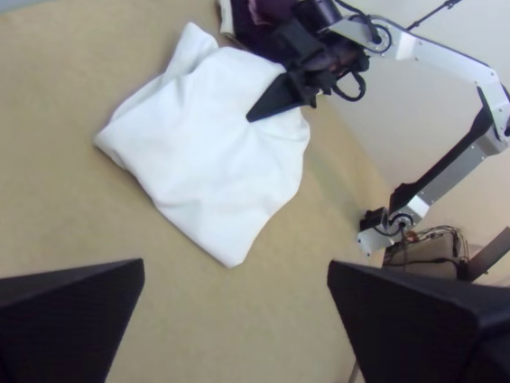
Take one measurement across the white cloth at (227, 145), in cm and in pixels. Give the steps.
Real size ≈ 25.1 cm
Endpoints: (148, 83), (292, 196)
Size in the image = √((292 - 148)² + (196 - 83)²) = 183 px
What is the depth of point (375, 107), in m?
1.681
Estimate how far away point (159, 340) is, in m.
0.281
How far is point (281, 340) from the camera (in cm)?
37.3
